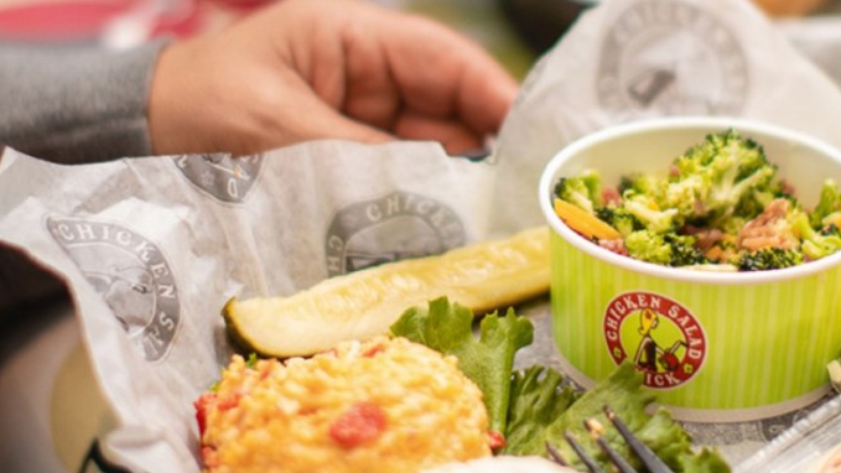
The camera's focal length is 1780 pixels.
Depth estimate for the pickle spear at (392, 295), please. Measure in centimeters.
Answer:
Looks like 55.8cm.
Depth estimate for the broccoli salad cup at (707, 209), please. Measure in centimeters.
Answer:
Looks like 55.4cm.
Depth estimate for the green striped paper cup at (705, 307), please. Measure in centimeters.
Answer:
Looks like 51.8cm.
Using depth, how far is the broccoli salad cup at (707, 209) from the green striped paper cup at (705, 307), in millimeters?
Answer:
That's roughly 48mm.
